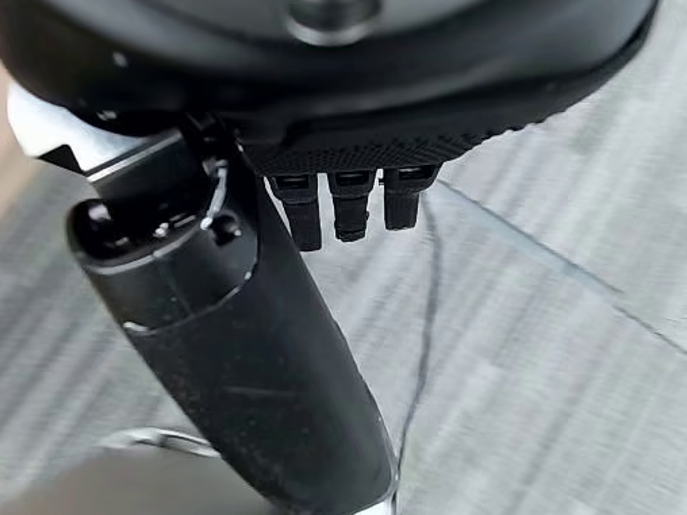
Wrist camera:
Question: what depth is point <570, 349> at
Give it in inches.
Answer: 21.8 in

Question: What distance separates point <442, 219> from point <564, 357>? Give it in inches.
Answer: 9.3 in

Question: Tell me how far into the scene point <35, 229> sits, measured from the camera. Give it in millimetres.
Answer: 516 mm

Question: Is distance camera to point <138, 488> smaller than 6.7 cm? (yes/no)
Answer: no

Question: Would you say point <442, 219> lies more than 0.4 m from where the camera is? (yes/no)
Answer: yes

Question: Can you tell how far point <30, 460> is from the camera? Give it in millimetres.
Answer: 480 mm

